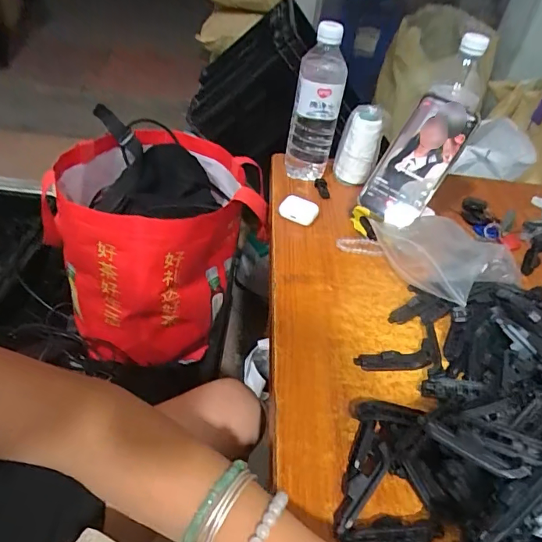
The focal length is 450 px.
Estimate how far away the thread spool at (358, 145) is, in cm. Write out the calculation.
Endpoints: (371, 104), (348, 184)
True size ≈ 12.3 cm
Size in pixels = √((371 - 348)² + (184 - 104)²) = 83 px
Depth = focal length × true size / size in pixels = 450 × 12.3 / 83 = 66.7 cm
